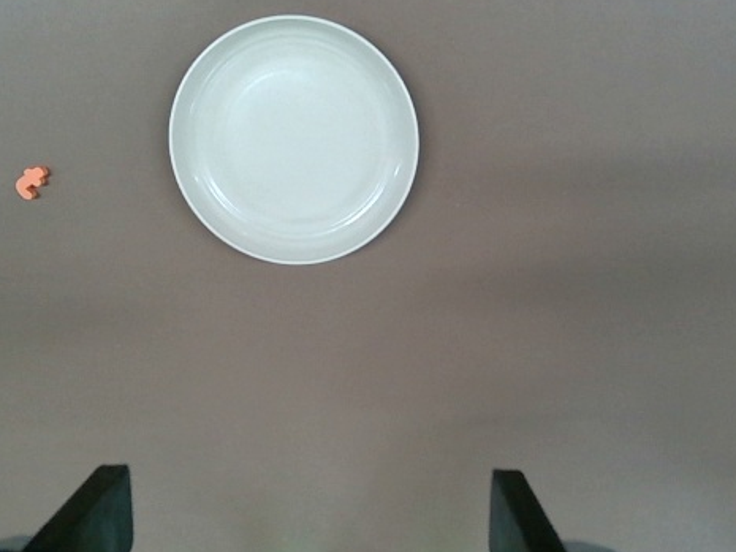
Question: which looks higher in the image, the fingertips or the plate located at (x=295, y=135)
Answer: the plate located at (x=295, y=135)

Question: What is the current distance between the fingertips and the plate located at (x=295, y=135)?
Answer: roughly 37.9 centimeters

